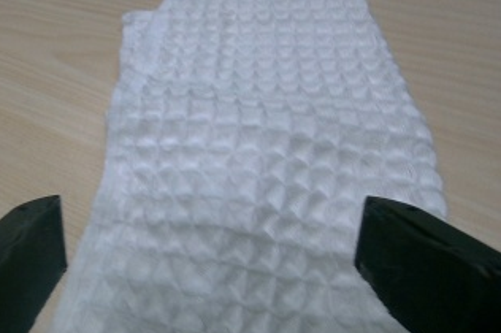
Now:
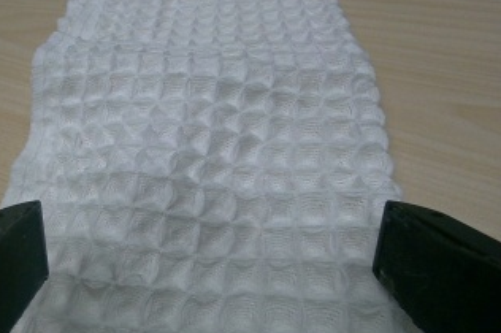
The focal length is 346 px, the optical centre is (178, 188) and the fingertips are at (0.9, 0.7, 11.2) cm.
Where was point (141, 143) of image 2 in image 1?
[222, 195]
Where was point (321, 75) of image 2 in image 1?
[384, 137]
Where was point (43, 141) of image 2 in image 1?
[117, 179]
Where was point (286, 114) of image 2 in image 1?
[350, 173]
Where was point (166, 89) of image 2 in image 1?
[240, 139]
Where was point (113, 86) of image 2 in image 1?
[189, 131]
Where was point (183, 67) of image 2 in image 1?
[256, 119]
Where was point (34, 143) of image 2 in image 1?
[108, 180]
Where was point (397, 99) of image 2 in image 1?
[452, 164]
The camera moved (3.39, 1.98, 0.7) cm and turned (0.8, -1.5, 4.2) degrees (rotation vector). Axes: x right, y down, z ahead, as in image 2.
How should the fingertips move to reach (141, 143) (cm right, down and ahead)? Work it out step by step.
In image 1: (222, 195)
Lens distortion: small
Without the rotation = (222, 195) rotated by (-0.8, 1.5, -4.2) degrees = (232, 196)
Shift in x = 232 - 141 = 91 px
Pixels from centre = 232 - 178 = 54 px
Depth = (focal length * move right - pixels from centre * move ahead) / shift = (346 * 3.39 - 54 * 0.7) / 91 = (1172.94 - 37.8) / 91 = 1135.14 / 91 = 12.5 cm
Right of the camera = (x - centre x) * depth / focal length = (141 - 178) * 12.5 / 346 = -1.3 cm
Down from the camera = (y - centre y) * depth / focal length = (143 - 188) * 12.5 / 346 = -1.6 cm
Offset = (right, down, depth) - fingertips = (-1.3, -1.6, 12.5) - (0.9, 0.7, 11.2) = (-2.2, -2.3, 1.3) cm
Between the fingers? no
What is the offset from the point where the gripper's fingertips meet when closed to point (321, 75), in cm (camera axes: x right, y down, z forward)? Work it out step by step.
In image 1: (384, 137)
Lens distortion: small
Without the rotation = (384, 137) rotated by (-0.8, 1.5, -4.2) degrees = (392, 126)
Shift in x = 392 - 321 = 71 px
Pixels from centre = 392 - 178 = 214 px
Depth = (focal length * move right - pixels from centre * move ahead) / shift = (346 * 3.39 - 214 * 0.7) / 71 = (1172.94 - 149.8) / 71 = 1023.14 / 71 = 14.4 cm
Right of the camera = (x - centre x) * depth / focal length = (321 - 178) * 14.4 / 346 = 6.0 cm
Down from the camera = (y - centre y) * depth / focal length = (75 - 188) * 14.4 / 346 = -4.7 cm
Offset = (right, down, depth) - fingertips = (6.0, -4.7, 14.4) - (0.9, 0.7, 11.2) = (5.1, -5.4, 3.2) cm
Between the fingers? no
